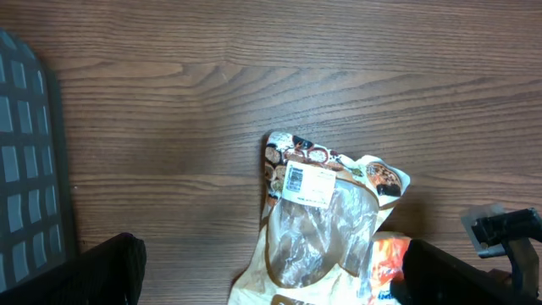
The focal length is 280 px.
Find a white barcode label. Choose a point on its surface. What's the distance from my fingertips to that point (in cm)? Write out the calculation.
Where the fingertips would meet: at (269, 250), depth ≈ 9.5 cm
White barcode label: at (309, 180), depth ≈ 27.0 cm
Forward = object depth - fingertip depth = 27.0 - 9.5 = 17.5 cm
Right of the fingertips ≈ 3.7 cm
Down from the fingertips ≈ -0.7 cm
Distance = √(forward² + right² + down²) = √(17.5² + 3.7² + (-0.7)²) = 17.9 cm
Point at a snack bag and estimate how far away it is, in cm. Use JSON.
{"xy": [332, 191], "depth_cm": 27.1}
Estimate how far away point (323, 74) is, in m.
0.32
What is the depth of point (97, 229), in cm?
29.8
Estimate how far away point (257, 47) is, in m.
0.31
